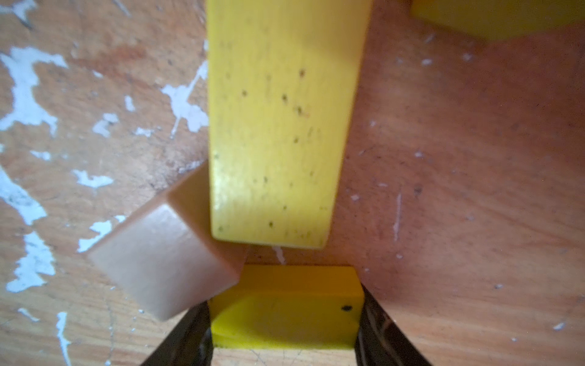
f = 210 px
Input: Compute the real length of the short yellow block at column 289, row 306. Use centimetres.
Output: I'd say 6.0 centimetres.
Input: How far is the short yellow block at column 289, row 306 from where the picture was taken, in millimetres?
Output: Approximately 80 millimetres.
